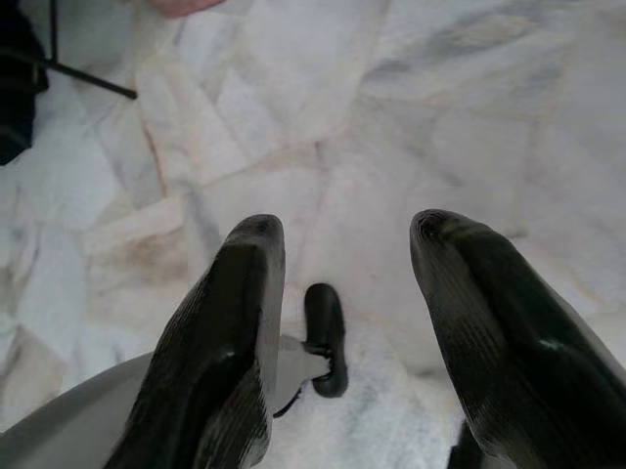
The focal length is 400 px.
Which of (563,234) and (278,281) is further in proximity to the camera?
(563,234)

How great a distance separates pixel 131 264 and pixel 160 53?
0.537 m

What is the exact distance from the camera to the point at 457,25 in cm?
70.9

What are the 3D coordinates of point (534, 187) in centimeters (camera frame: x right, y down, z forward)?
(36.4, -6.5, 62.3)

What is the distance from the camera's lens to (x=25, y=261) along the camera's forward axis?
1.117 metres

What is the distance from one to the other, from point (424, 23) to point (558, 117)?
0.966 ft

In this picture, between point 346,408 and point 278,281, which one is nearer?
point 278,281

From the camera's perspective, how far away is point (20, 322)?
1083mm

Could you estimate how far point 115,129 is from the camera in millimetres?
1043

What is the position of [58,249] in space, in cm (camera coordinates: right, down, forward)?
(-65.4, 5.8, 106.5)

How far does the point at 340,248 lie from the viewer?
731 mm

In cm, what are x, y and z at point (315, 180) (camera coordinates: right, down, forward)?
(2.0, -9.4, 77.9)

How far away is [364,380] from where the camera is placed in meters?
0.672

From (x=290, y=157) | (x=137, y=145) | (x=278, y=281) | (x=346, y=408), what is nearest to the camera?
(x=278, y=281)

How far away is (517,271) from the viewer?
0.064m

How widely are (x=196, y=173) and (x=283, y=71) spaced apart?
0.297 metres

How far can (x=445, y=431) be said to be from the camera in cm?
61.1

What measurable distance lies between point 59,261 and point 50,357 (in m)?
0.243

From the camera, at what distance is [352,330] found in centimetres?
69.4

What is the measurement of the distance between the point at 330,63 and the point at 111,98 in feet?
2.052

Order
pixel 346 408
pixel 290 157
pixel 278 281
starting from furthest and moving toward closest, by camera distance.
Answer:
pixel 290 157 → pixel 346 408 → pixel 278 281

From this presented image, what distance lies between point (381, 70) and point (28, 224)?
3.424ft

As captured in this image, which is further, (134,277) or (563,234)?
(134,277)
